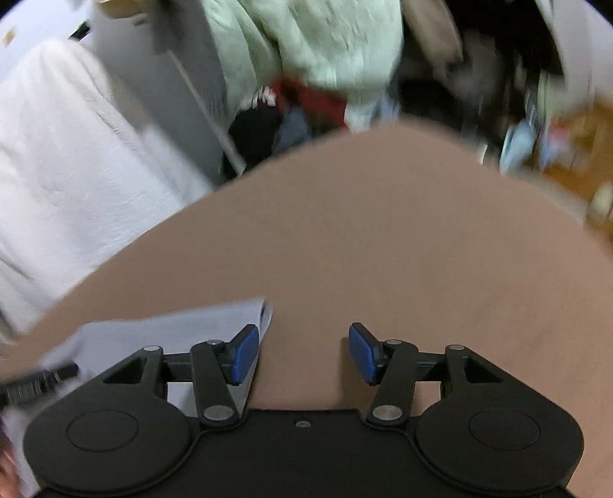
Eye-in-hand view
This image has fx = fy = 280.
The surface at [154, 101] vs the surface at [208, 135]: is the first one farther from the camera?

no

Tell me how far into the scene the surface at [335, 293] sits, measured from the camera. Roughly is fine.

197mm

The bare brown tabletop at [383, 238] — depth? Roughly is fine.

214mm

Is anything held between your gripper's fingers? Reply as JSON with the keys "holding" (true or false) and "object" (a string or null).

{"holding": false, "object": null}

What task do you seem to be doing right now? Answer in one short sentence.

It may be handling the pale cloth on the table, but the photo doesn't make the task certain.

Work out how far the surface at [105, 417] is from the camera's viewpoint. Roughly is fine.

46mm

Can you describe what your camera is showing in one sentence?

A black gripper with blue-tipped fingers is over a brown tabletop with a pale grey cloth at its left edge, while white and light green fabric and other clutter appear blurred in the background.

